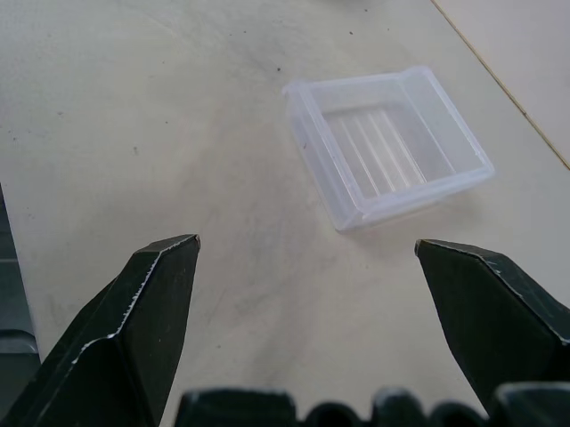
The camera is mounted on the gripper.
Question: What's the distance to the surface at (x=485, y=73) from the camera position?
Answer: about 13.2 inches

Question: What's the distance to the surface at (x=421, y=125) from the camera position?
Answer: about 10.4 inches

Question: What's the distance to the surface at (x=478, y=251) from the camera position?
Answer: about 3.2 inches

